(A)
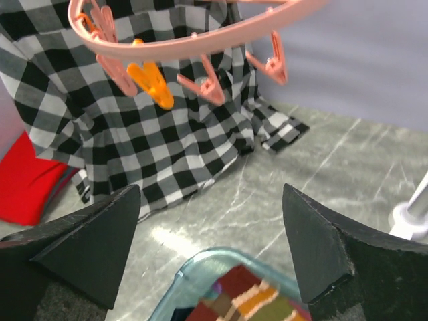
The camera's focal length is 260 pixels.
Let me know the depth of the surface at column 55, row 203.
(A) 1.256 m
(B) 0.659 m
B
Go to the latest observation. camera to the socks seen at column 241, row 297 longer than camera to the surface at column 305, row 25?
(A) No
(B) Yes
A
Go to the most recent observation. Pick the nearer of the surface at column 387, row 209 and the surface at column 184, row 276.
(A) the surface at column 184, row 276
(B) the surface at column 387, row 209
A
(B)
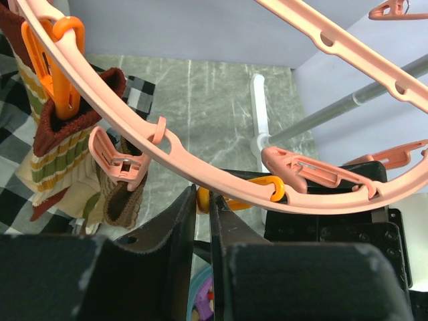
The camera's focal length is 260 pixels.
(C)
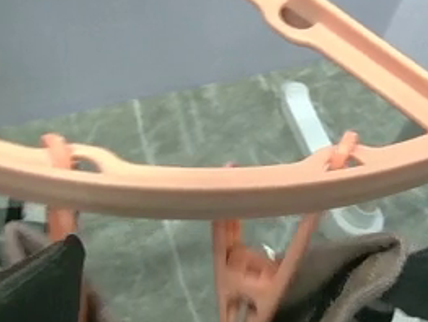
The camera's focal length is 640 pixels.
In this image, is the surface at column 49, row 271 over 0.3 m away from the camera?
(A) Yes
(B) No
B
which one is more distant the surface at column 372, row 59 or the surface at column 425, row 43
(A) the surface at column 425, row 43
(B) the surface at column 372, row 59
A
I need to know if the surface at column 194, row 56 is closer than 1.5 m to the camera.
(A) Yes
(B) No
A
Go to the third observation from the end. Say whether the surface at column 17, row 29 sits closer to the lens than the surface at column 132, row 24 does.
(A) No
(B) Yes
B
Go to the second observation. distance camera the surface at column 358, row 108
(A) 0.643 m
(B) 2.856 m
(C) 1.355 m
A
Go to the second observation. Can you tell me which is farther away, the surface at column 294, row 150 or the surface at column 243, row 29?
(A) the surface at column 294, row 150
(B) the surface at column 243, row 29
A
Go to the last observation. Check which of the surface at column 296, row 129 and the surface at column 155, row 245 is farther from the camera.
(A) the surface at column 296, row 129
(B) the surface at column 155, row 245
A
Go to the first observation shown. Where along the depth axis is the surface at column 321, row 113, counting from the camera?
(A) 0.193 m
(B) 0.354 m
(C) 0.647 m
C
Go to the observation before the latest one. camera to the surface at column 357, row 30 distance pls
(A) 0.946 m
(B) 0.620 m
B
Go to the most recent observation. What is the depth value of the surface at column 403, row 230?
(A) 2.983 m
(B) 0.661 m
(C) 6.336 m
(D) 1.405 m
B
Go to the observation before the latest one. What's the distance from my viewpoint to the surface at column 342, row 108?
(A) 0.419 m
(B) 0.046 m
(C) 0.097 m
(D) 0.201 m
A
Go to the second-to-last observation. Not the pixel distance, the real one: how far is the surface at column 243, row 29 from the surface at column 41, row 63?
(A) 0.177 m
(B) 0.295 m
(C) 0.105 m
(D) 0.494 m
D
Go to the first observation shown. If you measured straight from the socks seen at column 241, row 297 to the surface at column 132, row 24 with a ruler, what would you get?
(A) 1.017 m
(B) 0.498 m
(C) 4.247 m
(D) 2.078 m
B
